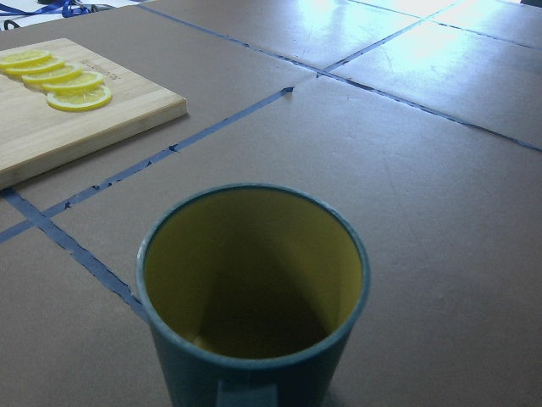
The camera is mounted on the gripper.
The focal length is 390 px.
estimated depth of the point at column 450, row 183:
35.4 centimeters
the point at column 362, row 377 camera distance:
20.9 centimeters
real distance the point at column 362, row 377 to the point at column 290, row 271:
7.2 centimeters
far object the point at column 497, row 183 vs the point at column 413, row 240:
the point at column 497, row 183
